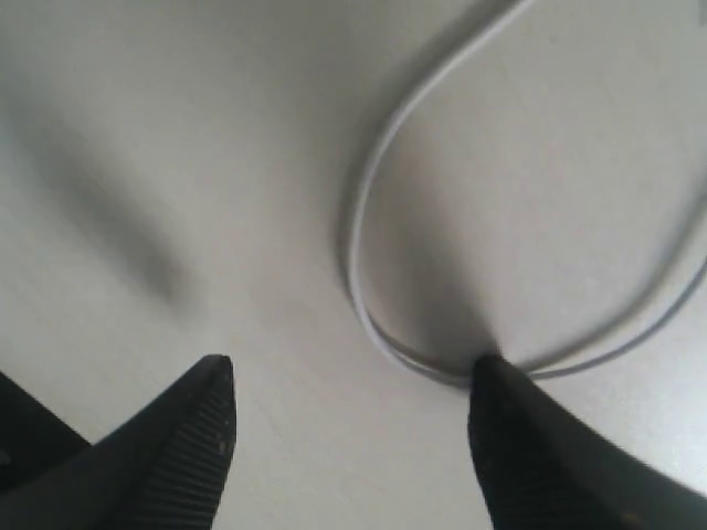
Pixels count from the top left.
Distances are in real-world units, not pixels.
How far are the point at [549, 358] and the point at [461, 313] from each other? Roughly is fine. Straight-line distance, the point at [549, 358] to the point at [461, 313]: 22 millimetres.
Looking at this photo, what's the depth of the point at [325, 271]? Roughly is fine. Along the camera's viewing axis, the point at [325, 271] is 120 millimetres out.
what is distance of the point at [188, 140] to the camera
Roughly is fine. Along the camera's viewing axis, the point at [188, 140] is 110 millimetres out.
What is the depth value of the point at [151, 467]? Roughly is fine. The distance from the camera to the point at [151, 467] is 75 millimetres.
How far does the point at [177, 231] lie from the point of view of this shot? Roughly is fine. The z-distance from the camera to the point at [177, 231] is 122 millimetres.
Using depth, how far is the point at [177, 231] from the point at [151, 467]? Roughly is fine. Going straight from the point at [177, 231] to the point at [151, 467] covers 59 millimetres.
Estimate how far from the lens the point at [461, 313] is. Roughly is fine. The depth of the point at [461, 313] is 118 millimetres.
